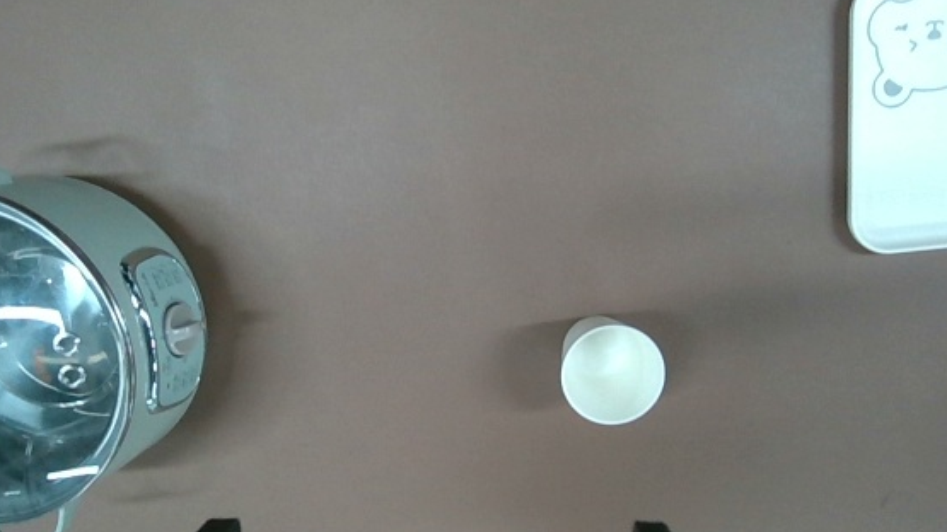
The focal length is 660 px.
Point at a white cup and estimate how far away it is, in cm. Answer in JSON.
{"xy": [627, 377], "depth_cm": 51.6}
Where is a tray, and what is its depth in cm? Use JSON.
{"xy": [934, 36], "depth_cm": 51.5}
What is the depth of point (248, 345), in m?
0.58
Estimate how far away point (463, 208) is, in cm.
55.3
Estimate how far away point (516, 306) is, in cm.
56.8
